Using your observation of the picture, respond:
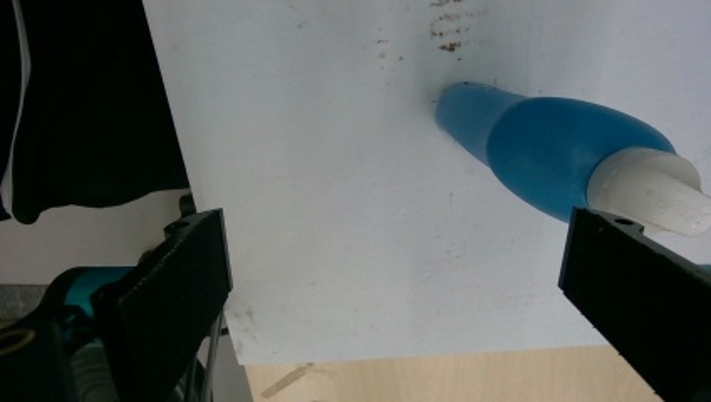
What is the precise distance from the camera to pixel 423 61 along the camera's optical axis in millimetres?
295

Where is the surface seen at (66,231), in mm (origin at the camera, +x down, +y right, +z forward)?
(99, -903, 1130)

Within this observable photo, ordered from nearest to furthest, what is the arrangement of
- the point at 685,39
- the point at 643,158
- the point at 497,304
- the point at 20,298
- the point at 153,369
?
1. the point at 153,369
2. the point at 643,158
3. the point at 685,39
4. the point at 497,304
5. the point at 20,298

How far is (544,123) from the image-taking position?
6.06 inches

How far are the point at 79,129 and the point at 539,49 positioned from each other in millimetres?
460

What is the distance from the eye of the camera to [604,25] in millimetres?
283

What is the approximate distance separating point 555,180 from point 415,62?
0.180 m

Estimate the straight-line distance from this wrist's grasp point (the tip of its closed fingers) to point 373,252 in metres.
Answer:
0.247

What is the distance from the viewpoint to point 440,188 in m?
0.332

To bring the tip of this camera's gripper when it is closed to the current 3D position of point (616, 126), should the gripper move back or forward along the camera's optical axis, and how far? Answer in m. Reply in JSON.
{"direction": "forward", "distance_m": 0.033}

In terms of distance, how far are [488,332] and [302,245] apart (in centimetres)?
21.9

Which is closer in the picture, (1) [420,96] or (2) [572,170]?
(2) [572,170]

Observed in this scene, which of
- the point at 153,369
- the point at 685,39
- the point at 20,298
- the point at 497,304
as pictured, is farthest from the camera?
the point at 20,298

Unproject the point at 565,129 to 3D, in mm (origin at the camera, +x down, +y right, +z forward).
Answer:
(-29, 86, 148)

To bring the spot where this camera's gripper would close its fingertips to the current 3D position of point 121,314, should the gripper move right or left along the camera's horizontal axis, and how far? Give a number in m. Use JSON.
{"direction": "left", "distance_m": 0.047}

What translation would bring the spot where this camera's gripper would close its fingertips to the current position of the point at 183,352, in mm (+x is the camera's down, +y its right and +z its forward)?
(26, -45, -35)

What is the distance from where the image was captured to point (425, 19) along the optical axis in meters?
0.284

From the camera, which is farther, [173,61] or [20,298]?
[20,298]

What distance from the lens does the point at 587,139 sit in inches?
5.67

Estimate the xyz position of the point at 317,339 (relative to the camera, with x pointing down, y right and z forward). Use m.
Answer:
(0.151, -0.040, 0.394)

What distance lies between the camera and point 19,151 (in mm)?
371

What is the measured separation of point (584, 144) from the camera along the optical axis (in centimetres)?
14.4

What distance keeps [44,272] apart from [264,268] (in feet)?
4.089

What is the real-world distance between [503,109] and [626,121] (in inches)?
1.95

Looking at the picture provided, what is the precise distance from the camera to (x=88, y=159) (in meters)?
0.408

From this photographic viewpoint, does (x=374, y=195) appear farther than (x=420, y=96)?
Yes
